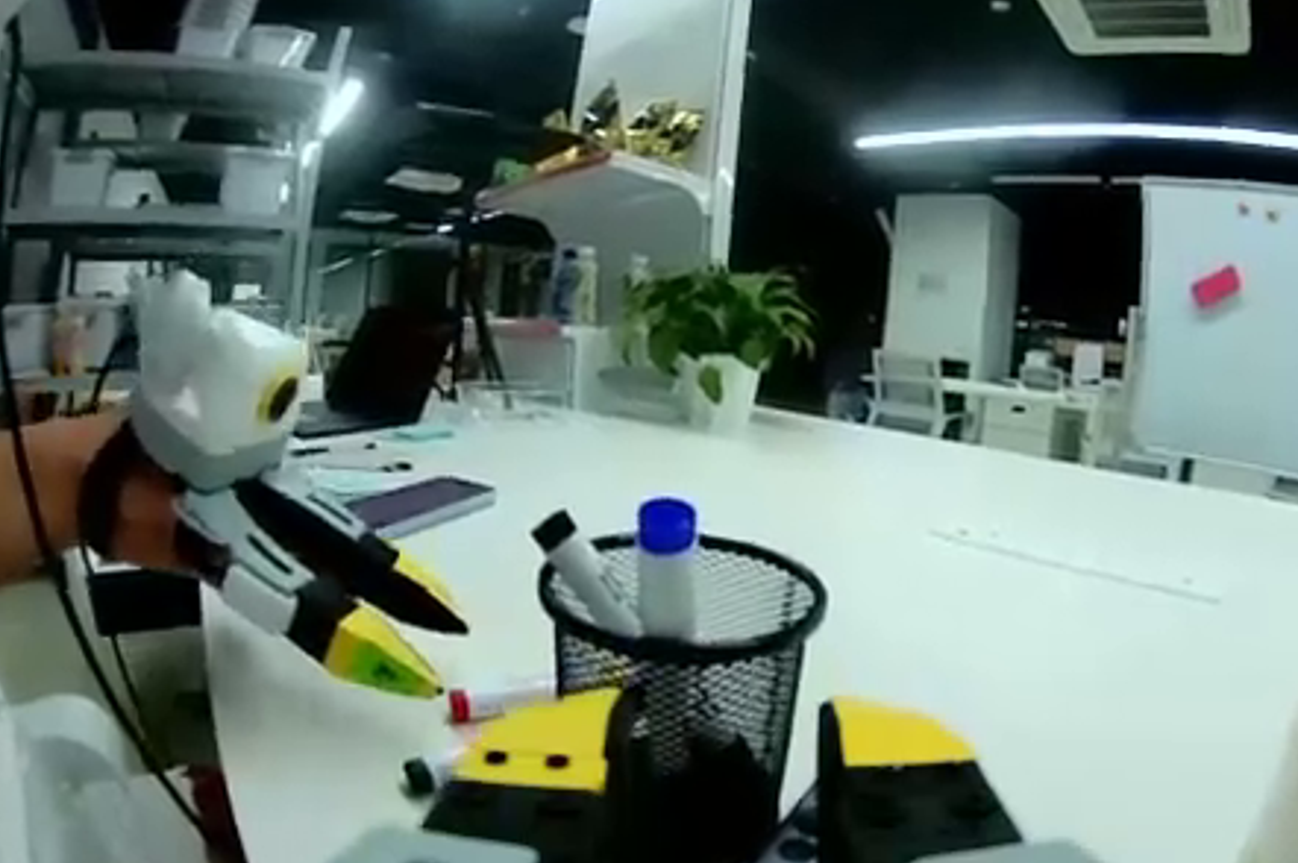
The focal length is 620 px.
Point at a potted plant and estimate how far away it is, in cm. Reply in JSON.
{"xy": [715, 321], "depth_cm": 105.5}
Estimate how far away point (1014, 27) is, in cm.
253.4
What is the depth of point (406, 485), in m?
0.569
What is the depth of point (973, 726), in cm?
25.7
